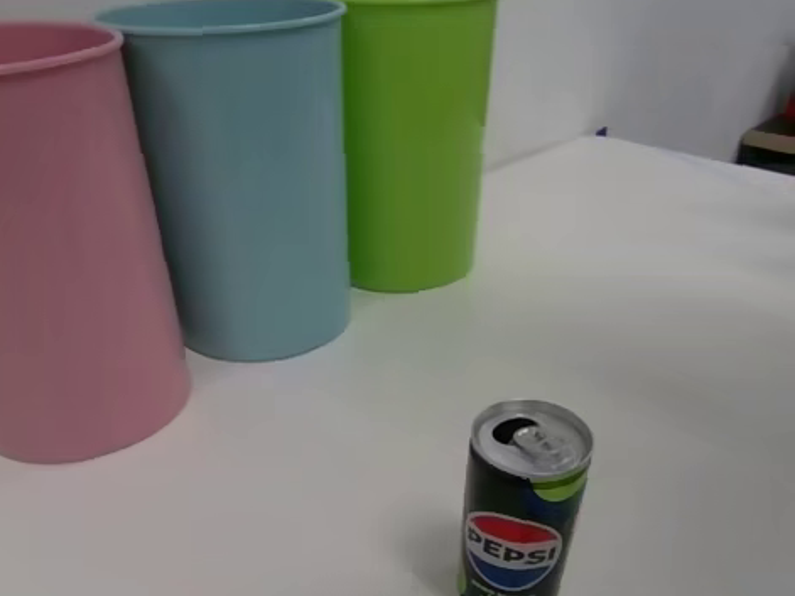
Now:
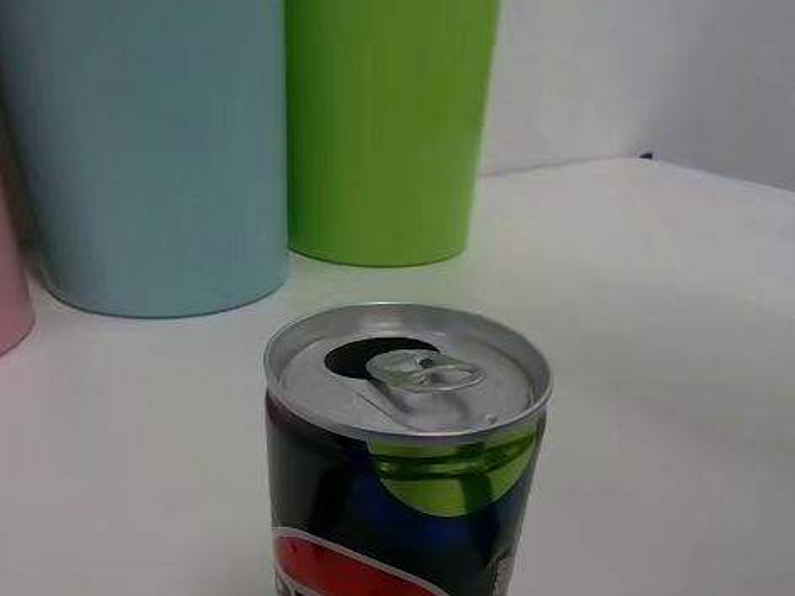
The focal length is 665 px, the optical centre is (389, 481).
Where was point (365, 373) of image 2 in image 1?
[513, 441]
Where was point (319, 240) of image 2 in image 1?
[367, 276]
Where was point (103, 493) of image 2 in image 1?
[304, 494]
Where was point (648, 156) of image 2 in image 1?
[604, 131]
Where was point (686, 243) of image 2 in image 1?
[642, 234]
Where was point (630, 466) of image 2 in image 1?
[619, 437]
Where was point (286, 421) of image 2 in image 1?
[488, 469]
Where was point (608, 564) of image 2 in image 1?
[614, 502]
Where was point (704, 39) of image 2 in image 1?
[643, 25]
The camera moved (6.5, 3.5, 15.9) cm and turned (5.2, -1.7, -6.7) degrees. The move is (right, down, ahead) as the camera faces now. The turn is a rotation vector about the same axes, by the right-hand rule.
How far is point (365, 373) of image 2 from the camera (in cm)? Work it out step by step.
Match in image 1: (513, 441)
Lens distortion: small
With the camera's turn undone = (513, 441) rotated by (-5.2, 1.7, 6.7) degrees = (534, 517)
Disparity in x = 534 − 365 = 169 px
Pixels from centre = 534 − 389 = 145 px
Depth = (focal length × move right − pixels from centre × move ahead) / disparity = (665 × 6.5 − 145 × 15.9) / 169 = (4322.5 − 2305.5) / 169 = 2017 / 169 = 11.9 cm
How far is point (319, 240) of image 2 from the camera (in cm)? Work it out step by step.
Match in image 1: (367, 276)
Lens distortion: small
With the camera's turn undone = (367, 276) rotated by (-5.2, 1.7, 6.7) degrees = (407, 340)
Disparity in y = 340 − 240 = 100 px
Pixels from centre = 340 − 481 = -141 px
Depth = (focal length × move down − pixels from centre × move ahead) / disparity = (665 × 3.5 − (-141) × 15.9) / 100 = (2327.5 − (-2241.9)) / 100 = 4569.4 / 100 = 45.7 cm
